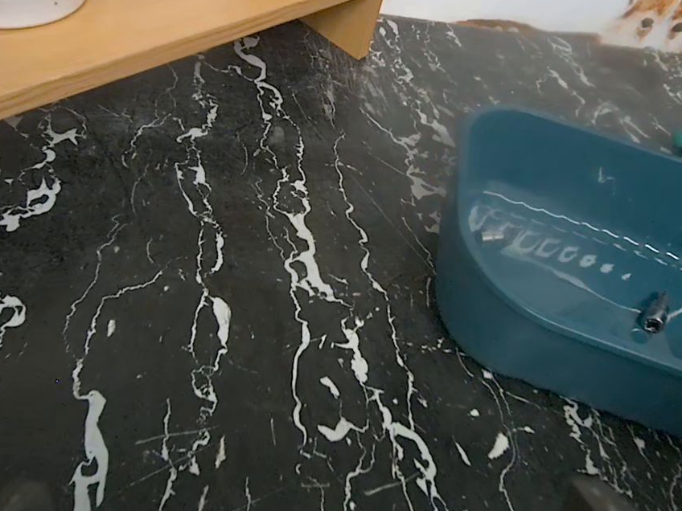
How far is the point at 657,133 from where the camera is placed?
51.0cm

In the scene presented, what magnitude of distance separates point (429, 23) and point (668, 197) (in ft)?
0.936

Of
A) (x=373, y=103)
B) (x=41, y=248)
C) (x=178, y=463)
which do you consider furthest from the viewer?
(x=373, y=103)

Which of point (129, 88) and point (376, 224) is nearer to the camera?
point (376, 224)

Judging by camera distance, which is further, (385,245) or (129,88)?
(129,88)

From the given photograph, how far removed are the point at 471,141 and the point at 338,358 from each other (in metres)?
0.156

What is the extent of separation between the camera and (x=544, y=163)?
0.367m

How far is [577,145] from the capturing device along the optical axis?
1.173ft

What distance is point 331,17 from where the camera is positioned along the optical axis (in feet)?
1.524

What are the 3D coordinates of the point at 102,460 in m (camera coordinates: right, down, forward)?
(-0.099, 0.078, 0.225)

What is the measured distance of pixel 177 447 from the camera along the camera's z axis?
0.235 m

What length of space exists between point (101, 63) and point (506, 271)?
0.258m

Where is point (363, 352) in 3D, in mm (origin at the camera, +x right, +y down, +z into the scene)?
(10, 46, 287)

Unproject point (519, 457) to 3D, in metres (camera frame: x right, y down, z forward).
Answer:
(0.085, 0.090, 0.275)

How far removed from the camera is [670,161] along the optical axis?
356 millimetres

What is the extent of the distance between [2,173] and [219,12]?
0.157 m

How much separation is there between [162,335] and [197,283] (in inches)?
1.34

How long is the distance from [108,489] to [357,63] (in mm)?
363

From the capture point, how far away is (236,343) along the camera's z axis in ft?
0.893

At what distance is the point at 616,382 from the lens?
270 millimetres

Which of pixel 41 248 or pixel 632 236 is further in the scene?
pixel 632 236

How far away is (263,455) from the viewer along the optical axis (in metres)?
0.243

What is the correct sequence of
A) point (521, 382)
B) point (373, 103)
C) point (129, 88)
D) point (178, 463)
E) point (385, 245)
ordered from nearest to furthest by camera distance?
point (178, 463)
point (521, 382)
point (385, 245)
point (129, 88)
point (373, 103)
